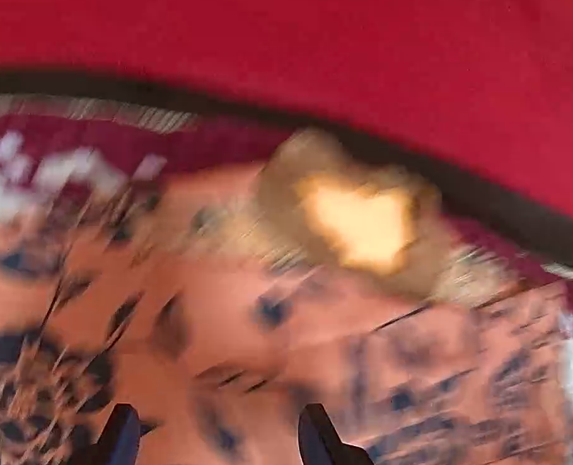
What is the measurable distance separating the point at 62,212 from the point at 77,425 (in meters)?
0.133

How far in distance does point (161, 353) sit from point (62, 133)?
186 millimetres

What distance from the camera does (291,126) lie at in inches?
13.16

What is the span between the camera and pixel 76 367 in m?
0.170

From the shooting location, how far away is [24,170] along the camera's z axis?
22.3 centimetres

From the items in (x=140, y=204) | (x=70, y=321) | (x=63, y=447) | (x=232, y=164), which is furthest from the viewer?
(x=232, y=164)

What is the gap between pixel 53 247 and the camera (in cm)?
19.8

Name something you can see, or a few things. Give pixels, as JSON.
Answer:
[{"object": "large red cushion", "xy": [218, 7]}]

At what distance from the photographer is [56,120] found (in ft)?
0.837

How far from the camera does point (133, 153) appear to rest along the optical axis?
0.264 metres

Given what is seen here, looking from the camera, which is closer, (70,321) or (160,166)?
(70,321)

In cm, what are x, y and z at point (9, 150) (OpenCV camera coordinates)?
(-19.4, -7.1, 22.5)

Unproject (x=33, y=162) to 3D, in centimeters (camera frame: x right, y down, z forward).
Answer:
(-17.3, -5.8, 22.8)

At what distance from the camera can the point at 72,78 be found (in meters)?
0.283

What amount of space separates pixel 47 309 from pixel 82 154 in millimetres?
122

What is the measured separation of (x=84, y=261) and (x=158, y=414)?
3.85 inches

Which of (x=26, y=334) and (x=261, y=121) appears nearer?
(x=26, y=334)

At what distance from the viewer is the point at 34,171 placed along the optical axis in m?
0.225
